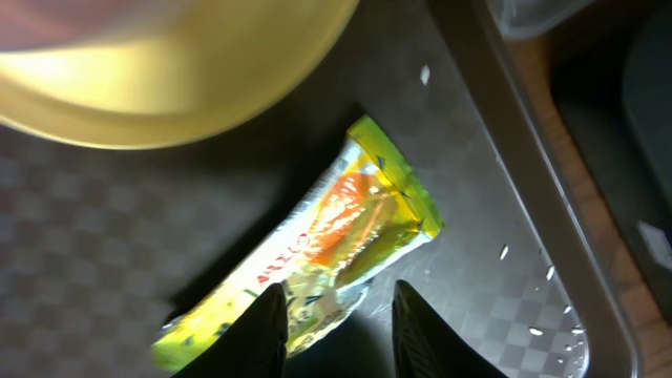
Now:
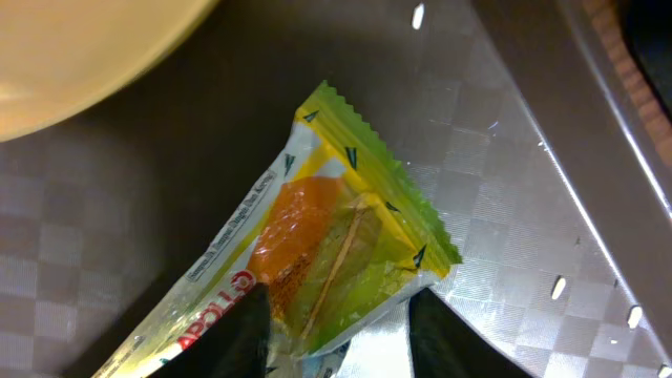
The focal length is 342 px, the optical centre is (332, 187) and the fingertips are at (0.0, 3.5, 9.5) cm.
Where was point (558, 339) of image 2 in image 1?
[502, 286]
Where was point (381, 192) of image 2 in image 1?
[398, 185]
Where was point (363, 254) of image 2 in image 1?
[388, 221]
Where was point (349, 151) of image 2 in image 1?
[380, 159]
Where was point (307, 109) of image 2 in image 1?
[356, 134]
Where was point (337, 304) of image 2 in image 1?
[365, 253]
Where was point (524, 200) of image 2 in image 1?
[485, 195]
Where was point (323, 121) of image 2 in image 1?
[366, 140]
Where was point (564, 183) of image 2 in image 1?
[511, 185]
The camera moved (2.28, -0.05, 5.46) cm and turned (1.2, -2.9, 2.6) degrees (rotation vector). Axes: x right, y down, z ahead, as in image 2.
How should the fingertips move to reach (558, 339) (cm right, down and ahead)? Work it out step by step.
Match in image 1: (502, 286)
Lens distortion: small
Without the rotation = (502, 286) rotated by (-1.2, 2.9, -2.6) degrees = (530, 288)
Shift in y = 288 - 339 = -51 px
Pixels from centre = 288 - 187 = 101 px
Depth = (focal length × move down - pixels from centre × move ahead) / shift = (342 × (-0.05) - 101 × 5.46) / (-51) = (-17.1 - 551.46) / (-51) = -568.56 / (-51) = 11.1 cm
Right of the camera = (x - centre x) × depth / focal length = (558 - 332) × 11.1 / 342 = 7.3 cm
Down from the camera = (y - centre y) × depth / focal length = (339 - 187) × 11.1 / 342 = 4.9 cm
Offset = (right, down, depth) - fingertips = (7.3, 4.9, 11.1) - (0.0, 3.5, 9.5) = (7.3, 1.4, 1.6) cm
Is that point where the fingertips would close? no
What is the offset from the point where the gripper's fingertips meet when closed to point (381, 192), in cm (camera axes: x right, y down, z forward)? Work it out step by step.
Match in image 1: (398, 185)
Lens distortion: small
Without the rotation = (398, 185) rotated by (-1.2, 2.9, -2.6) degrees = (416, 189)
Shift in x = 416 - 381 = 35 px
Pixels from centre = 416 - 332 = 84 px
Depth = (focal length × move right - pixels from centre × move ahead) / shift = (342 × 2.28 - 84 × 5.46) / 35 = (779.76 - 458.64) / 35 = 321.12 / 35 = 9.2 cm
Right of the camera = (x - centre x) × depth / focal length = (381 - 332) × 9.2 / 342 = 1.3 cm
Down from the camera = (y - centre y) × depth / focal length = (192 - 187) × 9.2 / 342 = 0.1 cm
Offset = (right, down, depth) - fingertips = (1.3, 0.1, 9.2) - (0.0, 3.5, 9.5) = (1.3, -3.4, -0.3) cm
Is that point where the fingertips would close? no
